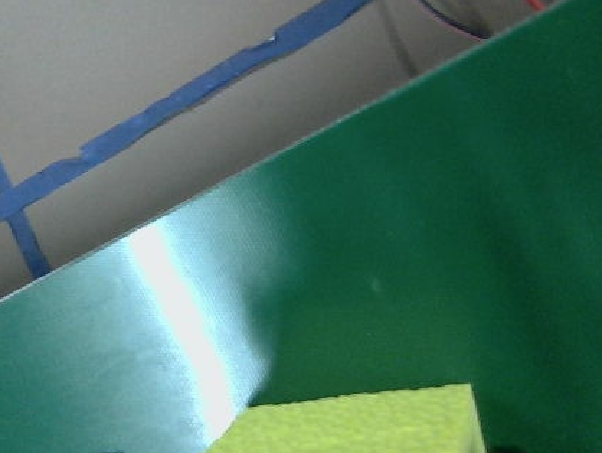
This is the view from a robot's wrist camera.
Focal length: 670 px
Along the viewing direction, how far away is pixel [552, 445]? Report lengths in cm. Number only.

16.0

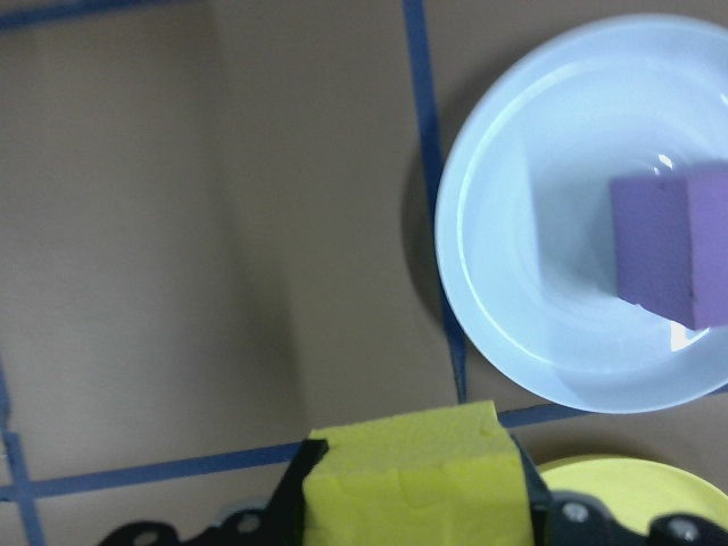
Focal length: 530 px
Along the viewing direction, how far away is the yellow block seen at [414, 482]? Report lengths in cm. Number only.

11.6

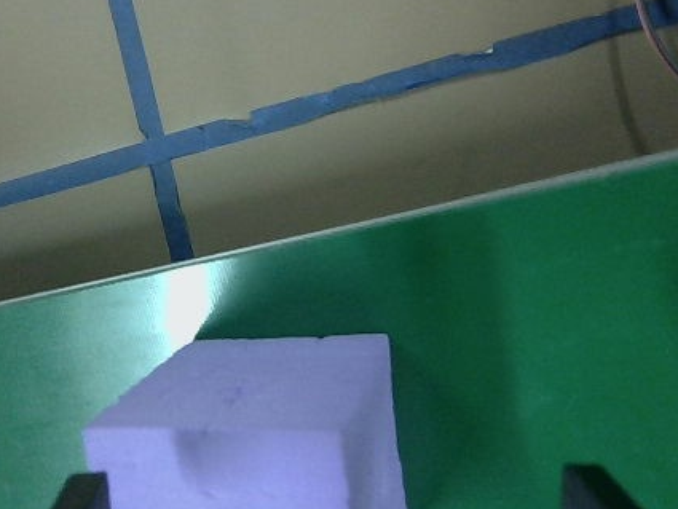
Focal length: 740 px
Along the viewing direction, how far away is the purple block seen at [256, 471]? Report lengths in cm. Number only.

16.0

